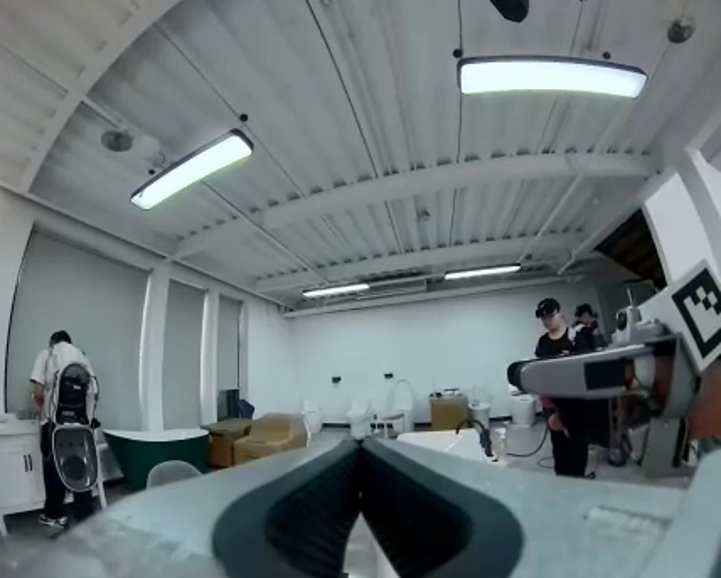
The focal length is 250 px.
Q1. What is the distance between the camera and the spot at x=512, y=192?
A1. approximately 240 cm

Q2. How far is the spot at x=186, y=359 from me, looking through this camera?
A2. approximately 301 cm

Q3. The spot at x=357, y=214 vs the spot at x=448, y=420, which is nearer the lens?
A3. the spot at x=357, y=214

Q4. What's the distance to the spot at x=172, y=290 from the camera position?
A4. approximately 300 cm

